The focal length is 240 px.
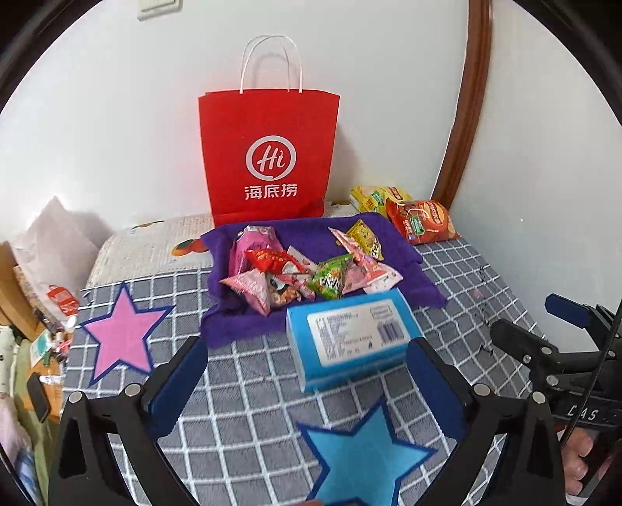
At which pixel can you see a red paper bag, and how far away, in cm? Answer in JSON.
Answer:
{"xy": [268, 155], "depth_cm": 35.7}

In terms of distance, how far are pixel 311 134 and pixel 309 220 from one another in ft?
0.54

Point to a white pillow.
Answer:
(58,234)

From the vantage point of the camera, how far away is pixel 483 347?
0.31 meters

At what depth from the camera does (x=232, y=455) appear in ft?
0.63

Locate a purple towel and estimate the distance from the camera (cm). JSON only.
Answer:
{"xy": [411, 272], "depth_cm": 39.3}

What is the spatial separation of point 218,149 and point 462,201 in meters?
0.72

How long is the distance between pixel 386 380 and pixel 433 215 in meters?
0.40

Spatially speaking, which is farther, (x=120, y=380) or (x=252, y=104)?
(x=252, y=104)

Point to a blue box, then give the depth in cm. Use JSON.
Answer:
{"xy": [350, 335], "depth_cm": 25.5}

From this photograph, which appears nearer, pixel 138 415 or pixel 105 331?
pixel 138 415

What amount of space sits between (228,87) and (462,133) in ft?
2.13

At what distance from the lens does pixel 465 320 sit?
34.3 cm

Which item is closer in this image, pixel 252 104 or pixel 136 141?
pixel 252 104

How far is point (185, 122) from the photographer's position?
0.36 meters

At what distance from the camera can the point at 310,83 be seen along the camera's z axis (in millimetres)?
379

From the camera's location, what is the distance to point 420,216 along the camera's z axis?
477mm

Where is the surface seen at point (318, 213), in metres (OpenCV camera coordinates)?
(0.024, -0.117, 0.480)

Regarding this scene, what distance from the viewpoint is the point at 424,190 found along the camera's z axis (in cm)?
68.7

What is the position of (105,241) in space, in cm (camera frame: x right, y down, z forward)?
(-50.6, -7.3, 43.9)

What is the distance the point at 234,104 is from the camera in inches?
10.98
